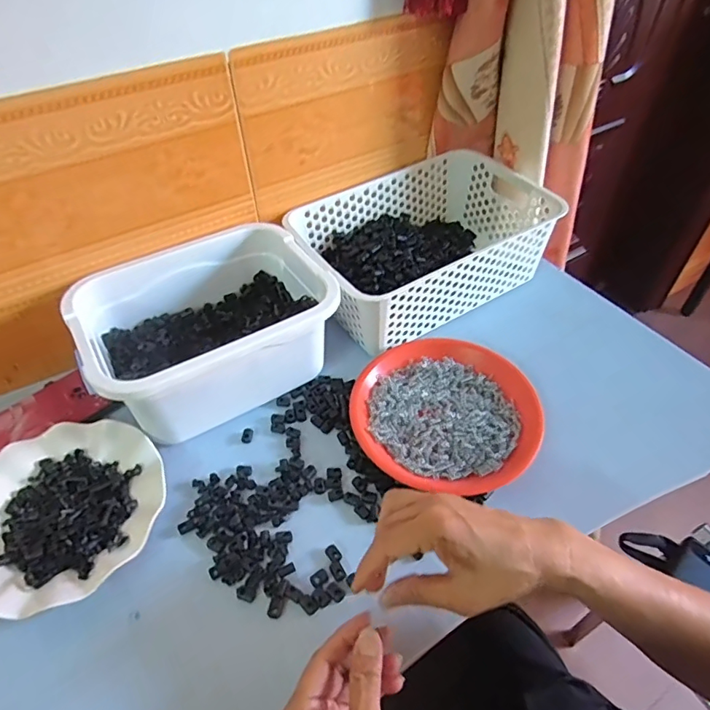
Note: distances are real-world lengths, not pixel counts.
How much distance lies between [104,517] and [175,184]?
340mm

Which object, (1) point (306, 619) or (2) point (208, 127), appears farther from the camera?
(2) point (208, 127)

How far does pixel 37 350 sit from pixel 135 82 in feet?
1.01

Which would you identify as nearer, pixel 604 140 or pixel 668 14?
pixel 668 14

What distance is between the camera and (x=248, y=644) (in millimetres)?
395

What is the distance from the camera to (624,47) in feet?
3.26

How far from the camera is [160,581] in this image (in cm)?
42.1

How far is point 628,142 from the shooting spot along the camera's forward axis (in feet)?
4.12

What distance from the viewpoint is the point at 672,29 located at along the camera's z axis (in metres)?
1.03

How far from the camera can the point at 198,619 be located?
15.98 inches

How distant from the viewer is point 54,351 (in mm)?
565

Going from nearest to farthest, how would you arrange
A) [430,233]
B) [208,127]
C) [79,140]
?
[79,140] < [208,127] < [430,233]

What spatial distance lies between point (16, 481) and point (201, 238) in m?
0.31

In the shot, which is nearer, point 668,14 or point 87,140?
point 87,140

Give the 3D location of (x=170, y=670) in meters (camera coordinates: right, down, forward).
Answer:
(-0.143, 0.244, 0.383)

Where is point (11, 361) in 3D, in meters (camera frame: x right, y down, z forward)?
(-0.379, 0.007, 0.545)

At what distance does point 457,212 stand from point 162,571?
0.61 m

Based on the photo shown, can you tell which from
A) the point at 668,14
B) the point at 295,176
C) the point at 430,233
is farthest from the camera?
the point at 668,14

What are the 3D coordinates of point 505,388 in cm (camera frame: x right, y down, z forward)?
(16.5, 3.7, 54.3)

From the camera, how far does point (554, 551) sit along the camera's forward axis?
1.091 ft

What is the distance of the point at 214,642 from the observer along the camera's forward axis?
395mm

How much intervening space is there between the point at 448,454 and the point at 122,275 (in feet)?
1.29

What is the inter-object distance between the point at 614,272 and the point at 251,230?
1327 millimetres
